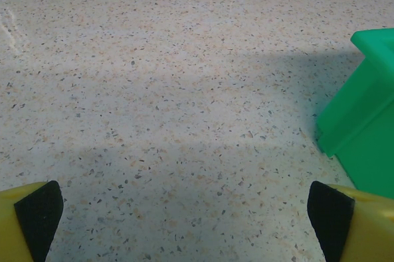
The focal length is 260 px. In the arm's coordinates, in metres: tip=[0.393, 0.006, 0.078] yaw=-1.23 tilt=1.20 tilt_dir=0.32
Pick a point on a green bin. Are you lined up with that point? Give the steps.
Green bin: at (364, 123)
Spot straight below the gripper: (177, 243)
Offset right in the image ~ 0.102 m
Offset up in the image ~ 0.052 m
Image right, in the arm's axes = (cos(yaw), sin(yaw)) = (cos(-1.23), sin(-1.23)) = (0.334, -0.942)
Image up, in the arm's axes = (-sin(yaw), cos(yaw)) = (0.942, 0.334)
Move = offset right * image right + offset up * image up = 0.102 * (0.334, -0.942) + 0.052 * (0.942, 0.334) = (0.083, -0.079) m
Goal = tip + move = (0.393, 0.006) + (0.083, -0.079) = (0.476, -0.073) m
Length of the move = sqrt(0.083**2 + (-0.079)**2) = 0.115 m
Lined up (within 0.02 m)? 0.115 >= 0.02, so no
